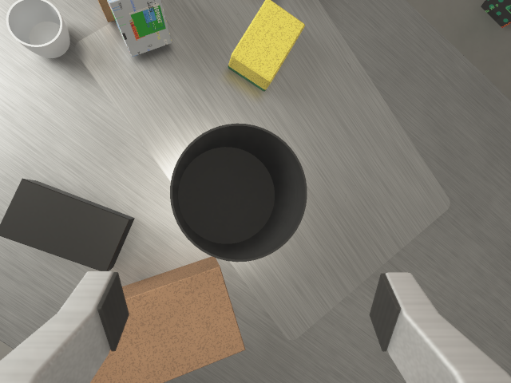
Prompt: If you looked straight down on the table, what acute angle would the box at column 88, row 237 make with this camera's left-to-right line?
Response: About 22 degrees.

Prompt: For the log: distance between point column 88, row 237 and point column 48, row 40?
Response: About 24.0 cm.

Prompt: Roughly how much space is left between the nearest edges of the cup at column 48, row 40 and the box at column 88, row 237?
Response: About 14.1 cm.

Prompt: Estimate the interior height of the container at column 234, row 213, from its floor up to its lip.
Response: About 11.3 cm.

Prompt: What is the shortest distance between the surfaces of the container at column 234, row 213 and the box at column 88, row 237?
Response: About 5.2 cm.

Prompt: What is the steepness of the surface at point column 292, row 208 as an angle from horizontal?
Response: About 89 degrees.

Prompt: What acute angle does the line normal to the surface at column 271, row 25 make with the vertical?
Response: About 0 degrees.

